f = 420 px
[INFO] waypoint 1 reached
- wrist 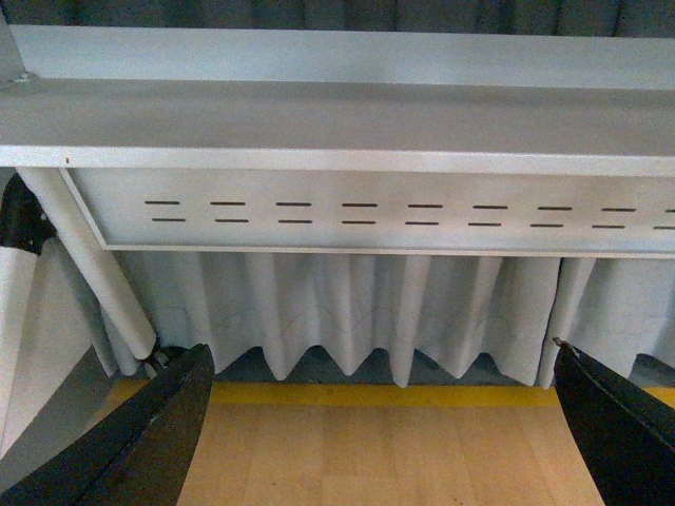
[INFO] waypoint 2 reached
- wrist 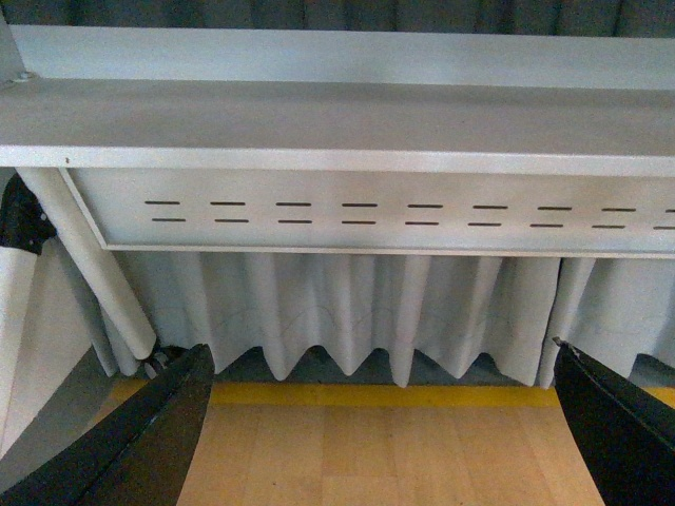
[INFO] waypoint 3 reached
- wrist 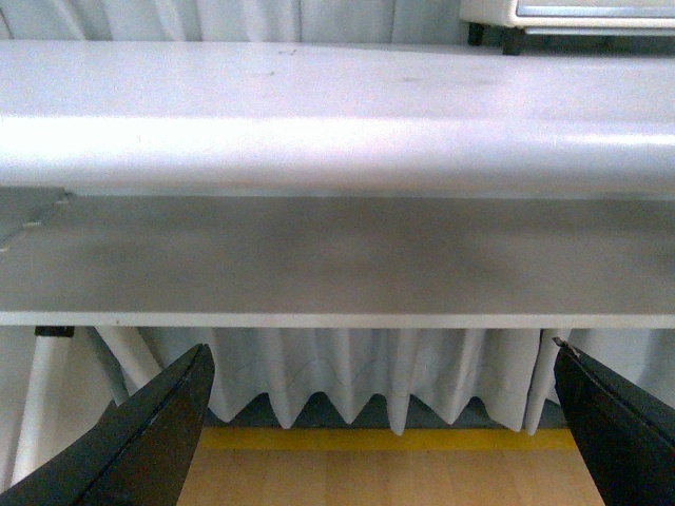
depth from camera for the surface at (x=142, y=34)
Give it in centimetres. The camera's distance to the surface at (x=142, y=34) comes out to 53.5 centimetres.
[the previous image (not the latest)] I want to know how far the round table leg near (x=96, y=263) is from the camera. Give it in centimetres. The round table leg near (x=96, y=263) has a depth from the camera of 55.5 centimetres.
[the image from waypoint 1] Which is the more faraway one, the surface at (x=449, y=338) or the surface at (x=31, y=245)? Between the surface at (x=449, y=338) and the surface at (x=31, y=245), the object deeper in the scene is the surface at (x=449, y=338).
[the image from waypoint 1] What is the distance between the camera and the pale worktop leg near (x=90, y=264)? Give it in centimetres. In camera coordinates, the pale worktop leg near (x=90, y=264) has a depth of 55.1 centimetres.
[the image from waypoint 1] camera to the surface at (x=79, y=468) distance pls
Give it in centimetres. From the lens, the surface at (x=79, y=468) is about 6.3 centimetres away.
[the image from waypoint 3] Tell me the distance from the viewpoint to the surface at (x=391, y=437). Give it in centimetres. Looking through the camera, the surface at (x=391, y=437) is about 85.9 centimetres away.
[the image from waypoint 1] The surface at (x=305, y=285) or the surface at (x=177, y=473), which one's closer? Looking at the surface at (x=177, y=473) and the surface at (x=305, y=285), the camera sits closer to the surface at (x=177, y=473).
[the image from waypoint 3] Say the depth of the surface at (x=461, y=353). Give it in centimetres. The distance from the camera to the surface at (x=461, y=353) is 78.2 centimetres.
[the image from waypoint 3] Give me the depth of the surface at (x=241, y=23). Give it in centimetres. The surface at (x=241, y=23) sits 52.2 centimetres from the camera.
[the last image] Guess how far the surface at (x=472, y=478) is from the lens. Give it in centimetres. Along the camera's viewing axis, the surface at (x=472, y=478) is 80.1 centimetres out.
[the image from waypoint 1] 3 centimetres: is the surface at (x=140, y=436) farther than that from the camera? Yes
